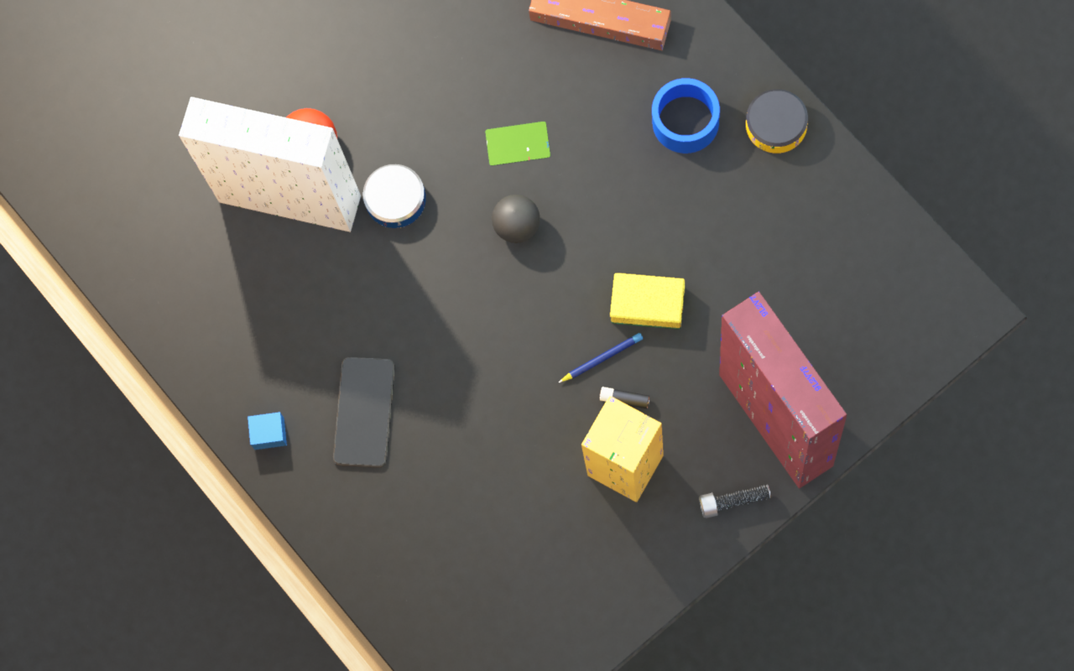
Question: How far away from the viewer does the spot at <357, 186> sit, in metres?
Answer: 3.3

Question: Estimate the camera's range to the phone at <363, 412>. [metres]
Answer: 3.2

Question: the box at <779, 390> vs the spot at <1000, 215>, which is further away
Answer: spot at <1000, 215>

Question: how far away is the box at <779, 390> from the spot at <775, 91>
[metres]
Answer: 0.6

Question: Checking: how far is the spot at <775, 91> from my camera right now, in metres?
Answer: 3.3

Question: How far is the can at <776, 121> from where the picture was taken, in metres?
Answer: 3.3

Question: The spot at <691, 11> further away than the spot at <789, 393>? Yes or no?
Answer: yes

